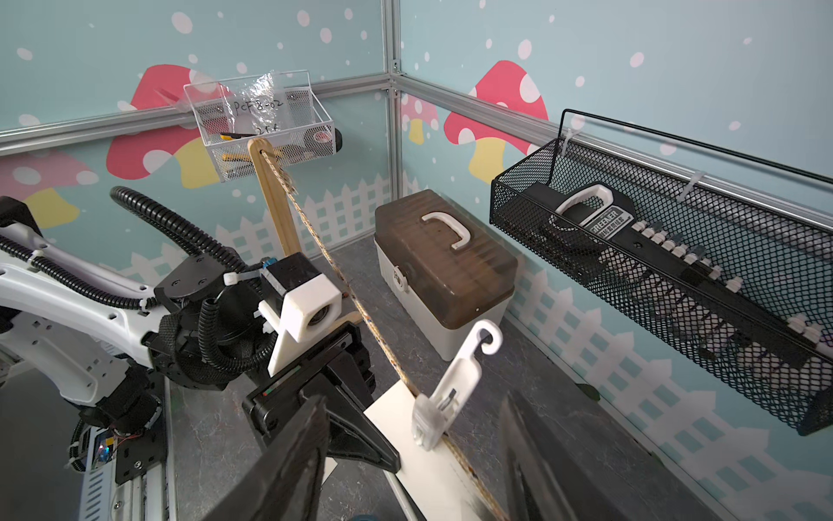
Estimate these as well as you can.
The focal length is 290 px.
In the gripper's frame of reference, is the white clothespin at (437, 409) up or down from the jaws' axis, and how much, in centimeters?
down: 6.2 centimeters
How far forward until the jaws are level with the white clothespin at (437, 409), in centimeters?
around 4.9 centimeters
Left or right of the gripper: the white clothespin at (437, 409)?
right
